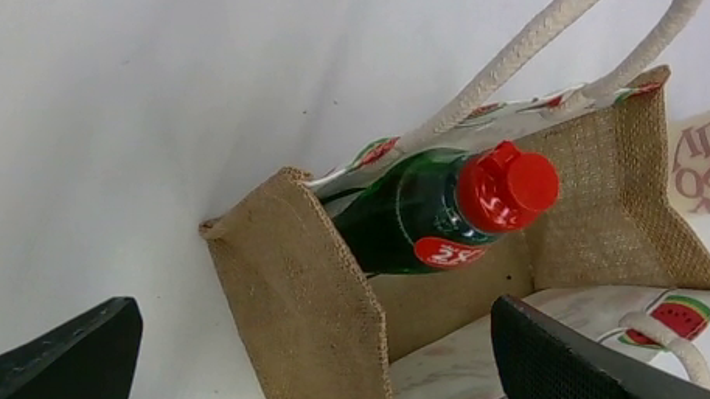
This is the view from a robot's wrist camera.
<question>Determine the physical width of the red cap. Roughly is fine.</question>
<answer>It measures about 3 cm.</answer>
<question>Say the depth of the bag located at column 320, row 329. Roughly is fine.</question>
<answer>Roughly 25 cm from the viewpoint.</answer>
